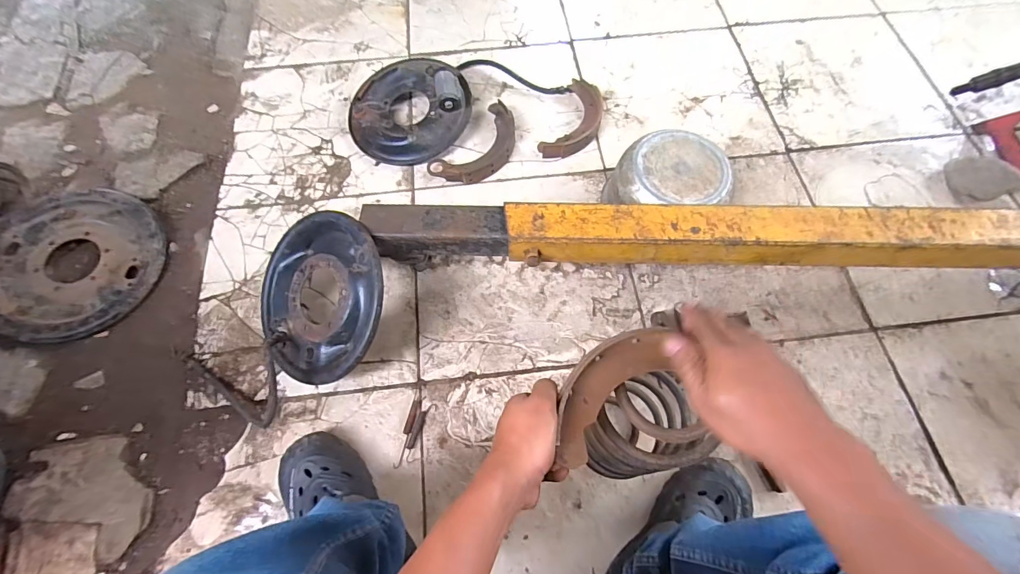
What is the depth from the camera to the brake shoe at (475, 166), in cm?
91.8
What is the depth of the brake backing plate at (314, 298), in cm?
70.2
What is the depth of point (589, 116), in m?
0.930
